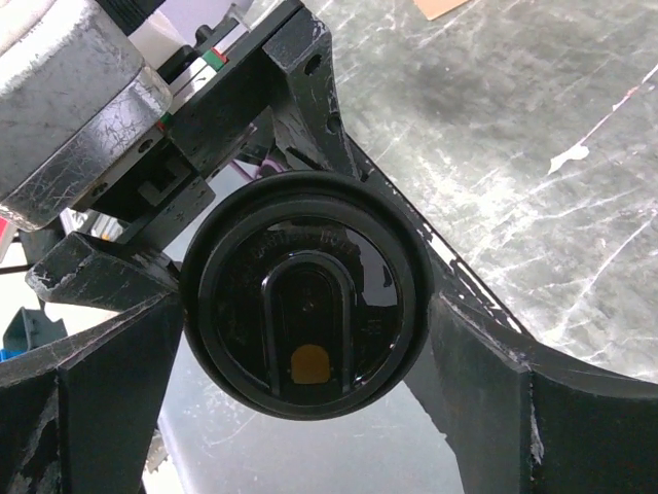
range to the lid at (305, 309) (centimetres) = 14.9
